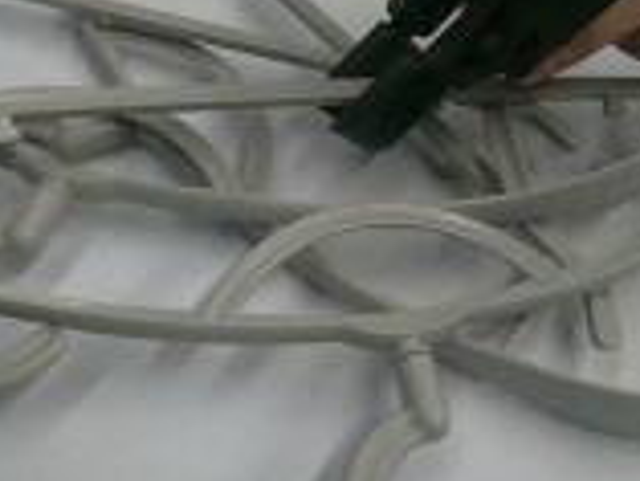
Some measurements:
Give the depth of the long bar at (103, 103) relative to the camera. Depth: 0.326 meters.
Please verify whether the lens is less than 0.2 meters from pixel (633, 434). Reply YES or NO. NO
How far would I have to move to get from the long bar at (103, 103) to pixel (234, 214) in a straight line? Straight line: 0.064 meters.
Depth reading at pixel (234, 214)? Its depth is about 0.319 meters.
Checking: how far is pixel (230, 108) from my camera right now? The camera is 0.336 meters from pixel (230, 108).
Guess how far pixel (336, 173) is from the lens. Roughly 0.356 meters from the viewpoint.
